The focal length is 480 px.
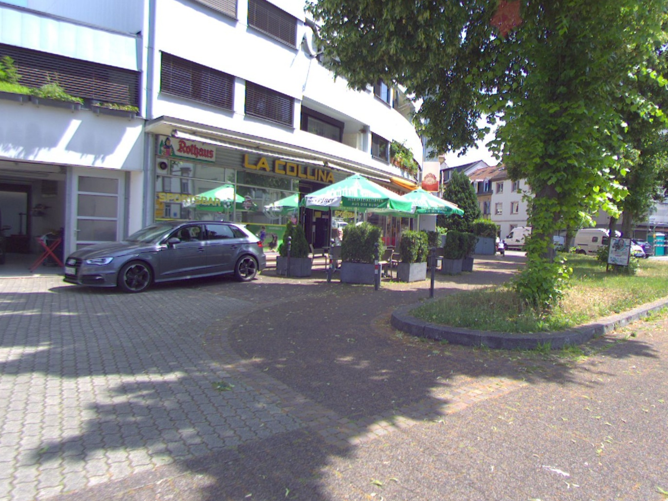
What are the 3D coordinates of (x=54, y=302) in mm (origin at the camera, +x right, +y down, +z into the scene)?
(-4503, 806, 8243)

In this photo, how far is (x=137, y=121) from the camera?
12.7m

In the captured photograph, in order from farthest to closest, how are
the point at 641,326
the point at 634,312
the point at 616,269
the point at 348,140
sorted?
1. the point at 348,140
2. the point at 616,269
3. the point at 634,312
4. the point at 641,326

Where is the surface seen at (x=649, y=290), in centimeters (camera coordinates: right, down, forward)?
(676, 83, 977)

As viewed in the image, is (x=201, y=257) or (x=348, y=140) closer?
(x=201, y=257)

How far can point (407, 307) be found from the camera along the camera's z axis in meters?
7.53

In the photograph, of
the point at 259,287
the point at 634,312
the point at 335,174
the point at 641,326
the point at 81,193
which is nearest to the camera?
the point at 641,326

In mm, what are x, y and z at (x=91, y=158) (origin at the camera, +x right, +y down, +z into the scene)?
(-5882, -2182, 12243)

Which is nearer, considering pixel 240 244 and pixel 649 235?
pixel 240 244

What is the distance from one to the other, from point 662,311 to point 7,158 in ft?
46.8

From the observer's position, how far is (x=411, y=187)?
20.9 meters

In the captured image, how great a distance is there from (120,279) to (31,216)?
13309 millimetres

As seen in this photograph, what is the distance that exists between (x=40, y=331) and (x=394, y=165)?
19.5 metres

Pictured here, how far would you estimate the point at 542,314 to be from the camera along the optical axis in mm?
6738

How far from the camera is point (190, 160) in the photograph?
1375 cm

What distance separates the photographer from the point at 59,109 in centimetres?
1187

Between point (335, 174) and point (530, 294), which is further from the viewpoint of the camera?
point (335, 174)

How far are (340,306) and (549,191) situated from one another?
4.03m

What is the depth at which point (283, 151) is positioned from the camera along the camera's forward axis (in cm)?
1506

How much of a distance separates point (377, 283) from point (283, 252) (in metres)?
2.99

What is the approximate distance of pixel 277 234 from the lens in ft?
53.5

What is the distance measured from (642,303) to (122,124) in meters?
12.4

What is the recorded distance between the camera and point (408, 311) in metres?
7.08
